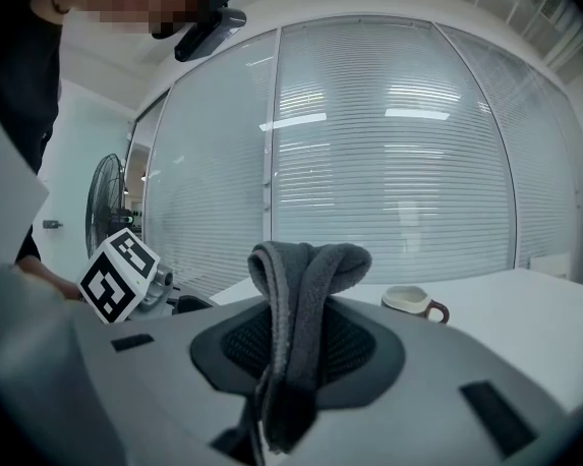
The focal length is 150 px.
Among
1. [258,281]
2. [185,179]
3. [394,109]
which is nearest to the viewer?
[258,281]

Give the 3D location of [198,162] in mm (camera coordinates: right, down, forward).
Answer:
(-483, -358, 680)

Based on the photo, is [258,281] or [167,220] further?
[167,220]

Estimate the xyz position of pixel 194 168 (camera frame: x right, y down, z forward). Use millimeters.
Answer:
(-510, -330, 690)

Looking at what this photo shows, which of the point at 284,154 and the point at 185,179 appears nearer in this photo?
the point at 284,154

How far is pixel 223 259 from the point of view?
26.06 inches

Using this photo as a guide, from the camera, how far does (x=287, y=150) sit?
0.539m

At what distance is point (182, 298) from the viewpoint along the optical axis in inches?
7.13

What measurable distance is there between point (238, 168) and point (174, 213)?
1.607 ft

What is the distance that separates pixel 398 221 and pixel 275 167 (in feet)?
1.581

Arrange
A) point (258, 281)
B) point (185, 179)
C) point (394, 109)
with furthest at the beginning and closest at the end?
point (185, 179) → point (394, 109) → point (258, 281)

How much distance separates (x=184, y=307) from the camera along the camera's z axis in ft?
0.597

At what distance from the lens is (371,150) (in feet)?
1.458

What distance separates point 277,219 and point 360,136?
42.8 cm

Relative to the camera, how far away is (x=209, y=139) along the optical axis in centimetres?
65.6

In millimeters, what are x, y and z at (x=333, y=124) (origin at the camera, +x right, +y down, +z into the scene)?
(153, -401, 478)

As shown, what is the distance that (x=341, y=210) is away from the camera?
495 millimetres

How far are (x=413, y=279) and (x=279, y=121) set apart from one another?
30.87 inches

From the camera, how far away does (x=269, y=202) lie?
565 millimetres

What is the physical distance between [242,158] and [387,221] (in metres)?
0.616

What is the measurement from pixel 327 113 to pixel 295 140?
167 millimetres

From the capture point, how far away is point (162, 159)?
0.787 meters

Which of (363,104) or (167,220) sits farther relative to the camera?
(167,220)
